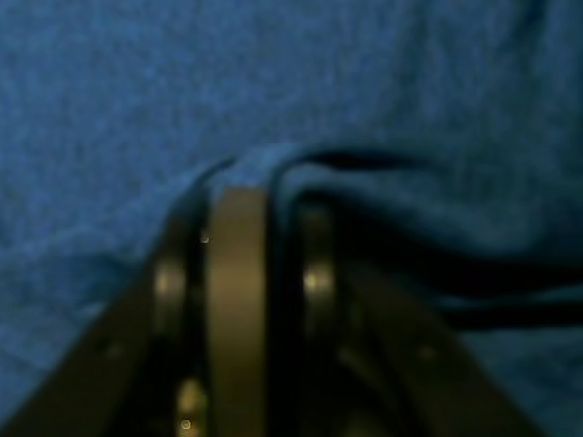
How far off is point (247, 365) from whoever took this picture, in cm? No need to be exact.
9cm
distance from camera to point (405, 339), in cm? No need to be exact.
8cm
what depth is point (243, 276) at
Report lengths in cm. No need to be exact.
9cm
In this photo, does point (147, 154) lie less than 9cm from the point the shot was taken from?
no
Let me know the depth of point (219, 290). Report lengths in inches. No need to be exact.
4in
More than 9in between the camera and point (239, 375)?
no
